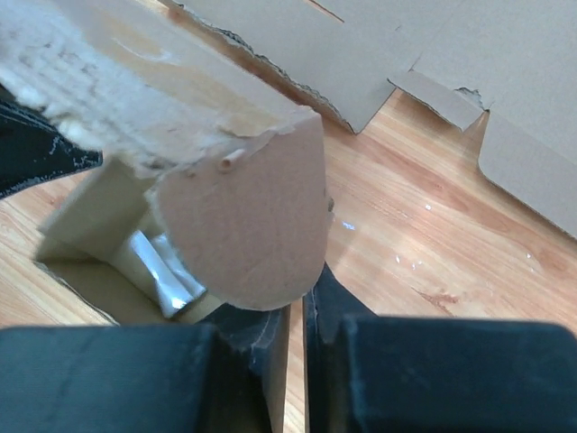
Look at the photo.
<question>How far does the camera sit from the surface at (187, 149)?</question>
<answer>I'd estimate 68 mm.</answer>
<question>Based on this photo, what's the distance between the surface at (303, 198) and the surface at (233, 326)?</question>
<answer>Just about 32 mm.</answer>
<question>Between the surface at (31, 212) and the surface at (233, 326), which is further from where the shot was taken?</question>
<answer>The surface at (31, 212) is farther.</answer>
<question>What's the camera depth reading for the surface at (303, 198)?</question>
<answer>Somewhere near 88 mm.</answer>
